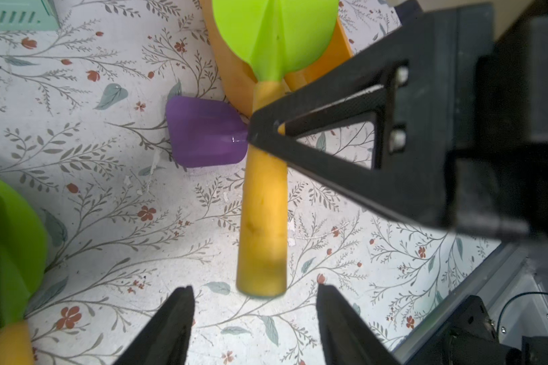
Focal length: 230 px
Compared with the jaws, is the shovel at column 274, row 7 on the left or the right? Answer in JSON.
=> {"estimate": "right"}
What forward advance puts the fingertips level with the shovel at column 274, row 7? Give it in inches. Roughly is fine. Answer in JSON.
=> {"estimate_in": 3}
